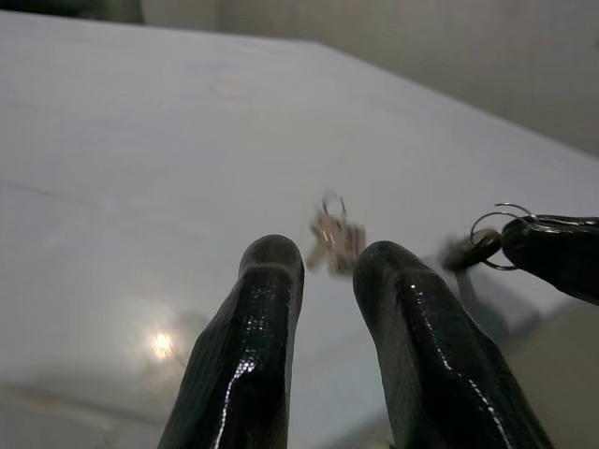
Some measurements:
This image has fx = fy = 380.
Input: What's the depth to the spot at (218, 323)? A rough figure will do.
Output: Roughly 66 mm
Input: Between the spot at (135, 35) and the spot at (488, 62), what's the distance? A rough figure will do.
Output: Roughly 757 mm
Input: the spot at (135, 35) or the spot at (317, 260) nearer to camera
Output: The spot at (317, 260)
